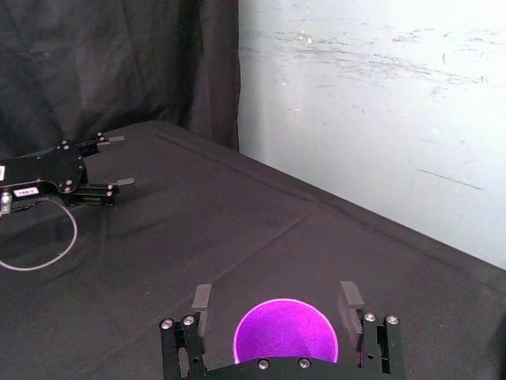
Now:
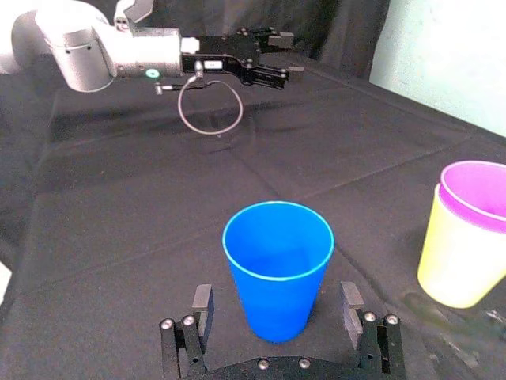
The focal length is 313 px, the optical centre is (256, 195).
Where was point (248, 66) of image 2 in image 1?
[66, 190]
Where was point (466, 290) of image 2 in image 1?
out of view
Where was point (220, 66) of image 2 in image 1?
[36, 192]
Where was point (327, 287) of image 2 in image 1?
out of view
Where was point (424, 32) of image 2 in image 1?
[279, 90]
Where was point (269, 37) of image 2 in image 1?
[98, 145]
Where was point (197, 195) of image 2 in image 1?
[18, 356]
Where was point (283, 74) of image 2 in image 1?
[109, 191]
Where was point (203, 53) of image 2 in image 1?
[10, 183]
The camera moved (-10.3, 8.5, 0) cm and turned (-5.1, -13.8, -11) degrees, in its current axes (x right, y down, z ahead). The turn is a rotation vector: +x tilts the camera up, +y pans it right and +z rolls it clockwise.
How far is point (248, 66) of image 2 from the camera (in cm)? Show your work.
Match in image 1: (66, 190)
Lens distortion: small
Corrected for the turn = (66, 190) rotated by (5.1, 13.8, 11) degrees = (162, 138)
Parallax in x = 162 - 248 = -86 px
Pixels from centre = 162 - 256 = -94 px
Depth = (focal length * move right - pixels from centre * move ahead) / parallax = (313 * (-10.3) - (-94) * 0) / (-86) = (-3223.9 - 0) / (-86) = -3223.9 / (-86) = 37.5 cm
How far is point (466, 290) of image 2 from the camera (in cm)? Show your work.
Match in image 1: out of view, so can't triangulate
Depth by eye: about 21.4 cm
